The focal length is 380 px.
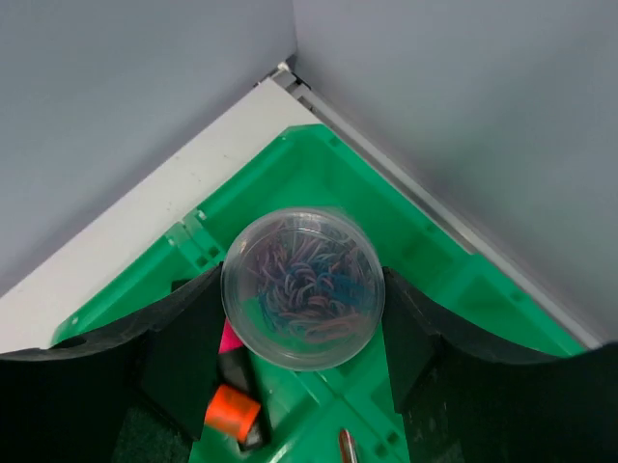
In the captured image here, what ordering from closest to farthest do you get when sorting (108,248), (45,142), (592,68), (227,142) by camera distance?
(592,68), (45,142), (108,248), (227,142)

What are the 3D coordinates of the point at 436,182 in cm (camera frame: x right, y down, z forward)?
(11.9, -4.6, 37.6)

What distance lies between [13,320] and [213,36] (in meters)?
0.286

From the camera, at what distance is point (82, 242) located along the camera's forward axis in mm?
332

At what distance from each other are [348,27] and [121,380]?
31.2 centimetres

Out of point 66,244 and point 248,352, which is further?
point 66,244

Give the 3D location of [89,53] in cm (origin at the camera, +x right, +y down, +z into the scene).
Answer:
(-14.3, -11.0, 23.5)

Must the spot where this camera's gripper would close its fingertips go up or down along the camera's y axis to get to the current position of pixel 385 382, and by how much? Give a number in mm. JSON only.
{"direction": "down", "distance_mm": 68}

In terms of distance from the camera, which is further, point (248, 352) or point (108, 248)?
point (108, 248)

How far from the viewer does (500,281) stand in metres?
0.231

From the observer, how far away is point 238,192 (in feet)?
0.934

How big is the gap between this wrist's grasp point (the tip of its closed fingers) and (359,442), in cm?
11.9

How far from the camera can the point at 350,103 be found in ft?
1.284

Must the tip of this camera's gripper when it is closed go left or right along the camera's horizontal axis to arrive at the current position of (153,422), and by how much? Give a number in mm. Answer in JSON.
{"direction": "left", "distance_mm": 30}

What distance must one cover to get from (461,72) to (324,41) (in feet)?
0.477

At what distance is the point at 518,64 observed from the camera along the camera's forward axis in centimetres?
21.7

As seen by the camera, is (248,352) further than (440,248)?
Yes

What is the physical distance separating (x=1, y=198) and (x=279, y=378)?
0.236 meters

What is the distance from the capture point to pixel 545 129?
23.5 centimetres

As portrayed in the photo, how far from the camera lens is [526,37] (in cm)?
20.2

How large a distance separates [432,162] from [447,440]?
316mm

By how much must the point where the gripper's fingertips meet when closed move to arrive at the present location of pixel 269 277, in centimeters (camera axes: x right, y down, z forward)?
(-1.1, -0.1, -1.1)

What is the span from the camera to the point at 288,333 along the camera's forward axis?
13.7 cm

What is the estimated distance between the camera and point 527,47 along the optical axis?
20.6 centimetres

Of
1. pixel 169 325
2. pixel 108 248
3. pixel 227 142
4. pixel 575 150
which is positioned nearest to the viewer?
pixel 169 325

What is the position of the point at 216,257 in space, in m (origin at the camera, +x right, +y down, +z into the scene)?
(-0.064, 0.018, 0.240)

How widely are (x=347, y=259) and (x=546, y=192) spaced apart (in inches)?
8.32
